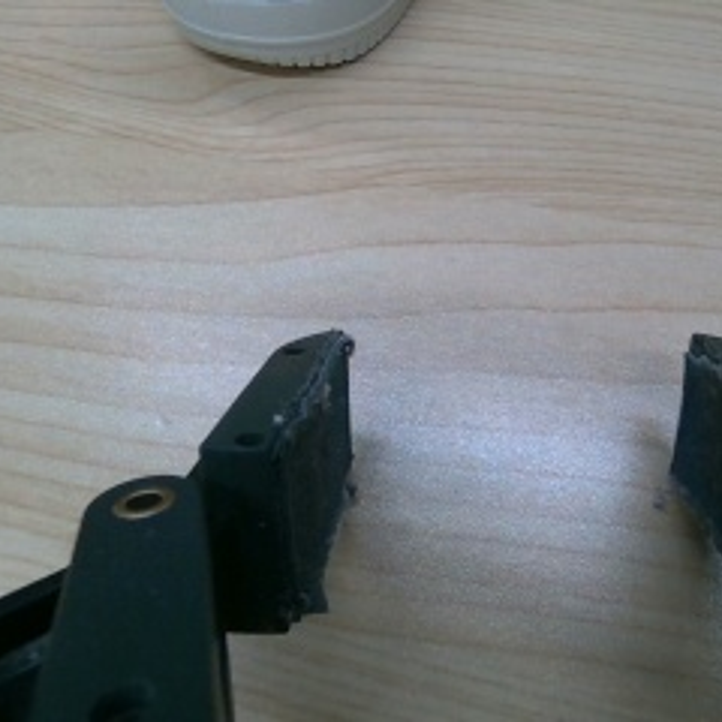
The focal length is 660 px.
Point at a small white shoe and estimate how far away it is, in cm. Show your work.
Pixel: (296, 34)
Opposite edges: (185, 33), (389, 33)
Span in the image = 389 - 185 = 204 px
Actual span ≈ 4.8 cm
Distance from the camera = focal length × actual span / span in the image = 660 × 4.8 / 204 = 15.5 cm
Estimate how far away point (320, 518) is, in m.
0.075
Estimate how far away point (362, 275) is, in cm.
12.8
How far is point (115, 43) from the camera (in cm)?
16.2
